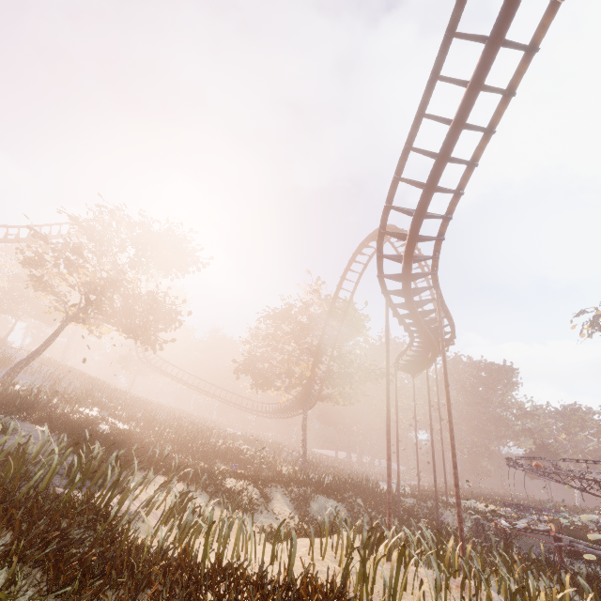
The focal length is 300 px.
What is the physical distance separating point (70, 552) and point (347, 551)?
6285 mm

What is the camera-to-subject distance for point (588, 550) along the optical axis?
12.2 m

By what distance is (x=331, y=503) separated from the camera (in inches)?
642

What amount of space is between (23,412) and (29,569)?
47.8 ft

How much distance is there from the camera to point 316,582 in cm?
459

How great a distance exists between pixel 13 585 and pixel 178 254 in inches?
862

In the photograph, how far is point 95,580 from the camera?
14.8 ft

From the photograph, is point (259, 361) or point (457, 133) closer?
point (457, 133)

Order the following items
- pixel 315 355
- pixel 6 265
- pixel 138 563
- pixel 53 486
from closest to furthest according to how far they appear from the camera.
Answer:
pixel 138 563 < pixel 53 486 < pixel 315 355 < pixel 6 265

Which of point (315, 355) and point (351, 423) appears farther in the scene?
point (351, 423)

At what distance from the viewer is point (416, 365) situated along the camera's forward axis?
19.1 m

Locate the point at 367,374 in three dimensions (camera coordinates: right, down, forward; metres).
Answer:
(7.00, 7.69, 31.34)

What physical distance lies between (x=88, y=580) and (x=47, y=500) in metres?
2.30

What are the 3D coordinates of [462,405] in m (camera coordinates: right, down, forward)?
(38.24, 24.72, 70.94)

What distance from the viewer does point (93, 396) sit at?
26.0 m

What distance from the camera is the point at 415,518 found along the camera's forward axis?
2034cm

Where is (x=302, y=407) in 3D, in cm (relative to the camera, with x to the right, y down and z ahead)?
(25, 1155, 3256)

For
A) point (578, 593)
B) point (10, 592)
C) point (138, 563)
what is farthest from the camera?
point (578, 593)

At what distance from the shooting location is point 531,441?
64500 millimetres

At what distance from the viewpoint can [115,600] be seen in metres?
4.16

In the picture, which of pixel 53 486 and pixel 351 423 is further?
pixel 351 423

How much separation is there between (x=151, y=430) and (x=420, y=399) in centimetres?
6979

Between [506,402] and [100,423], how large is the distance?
83.0 m
